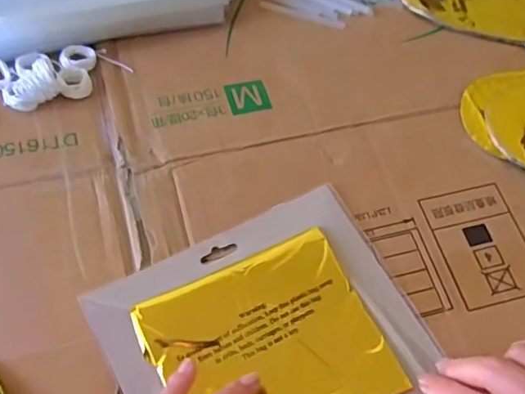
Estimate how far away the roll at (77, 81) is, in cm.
44.1
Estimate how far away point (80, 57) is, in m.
0.45
